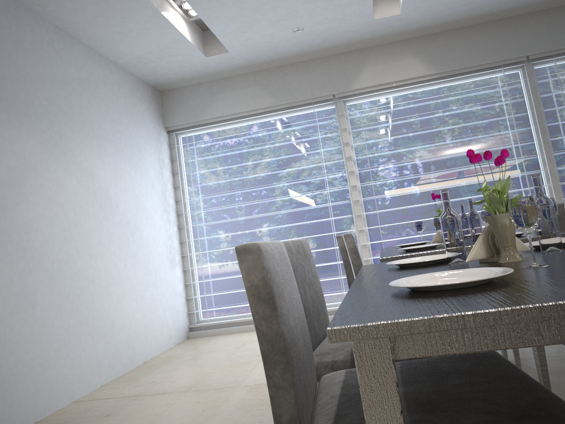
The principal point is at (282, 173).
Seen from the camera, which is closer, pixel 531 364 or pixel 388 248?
pixel 531 364

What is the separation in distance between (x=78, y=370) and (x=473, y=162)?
113 inches

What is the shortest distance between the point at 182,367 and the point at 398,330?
3199 millimetres

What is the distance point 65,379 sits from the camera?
293 centimetres

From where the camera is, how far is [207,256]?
195 inches

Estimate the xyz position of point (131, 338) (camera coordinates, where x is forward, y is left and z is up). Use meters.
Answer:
(3.73, 1.15, -1.26)

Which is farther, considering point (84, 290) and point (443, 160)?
point (443, 160)

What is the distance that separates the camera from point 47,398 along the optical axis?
2.76 meters

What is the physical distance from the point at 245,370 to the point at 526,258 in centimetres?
237

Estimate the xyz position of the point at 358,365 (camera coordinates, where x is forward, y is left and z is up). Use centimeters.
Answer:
(64, -10, -25)

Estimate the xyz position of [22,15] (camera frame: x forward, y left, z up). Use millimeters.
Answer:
(3116, 1658, 1011)

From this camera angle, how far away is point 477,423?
711 millimetres

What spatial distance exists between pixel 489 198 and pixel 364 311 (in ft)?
1.85

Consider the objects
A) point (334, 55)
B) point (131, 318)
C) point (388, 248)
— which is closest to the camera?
point (388, 248)

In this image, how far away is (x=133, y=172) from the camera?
421 cm

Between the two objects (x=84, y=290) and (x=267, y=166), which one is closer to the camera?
(x=84, y=290)

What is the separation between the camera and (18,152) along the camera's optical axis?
286 centimetres

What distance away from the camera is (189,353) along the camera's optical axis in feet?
12.9

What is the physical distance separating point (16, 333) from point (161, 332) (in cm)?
172

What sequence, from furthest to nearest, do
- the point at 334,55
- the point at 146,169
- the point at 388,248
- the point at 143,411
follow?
the point at 334,55 > the point at 146,169 > the point at 388,248 > the point at 143,411

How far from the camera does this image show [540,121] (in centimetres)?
439

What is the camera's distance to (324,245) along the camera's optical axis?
4729mm

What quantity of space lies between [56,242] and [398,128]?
3.15 metres
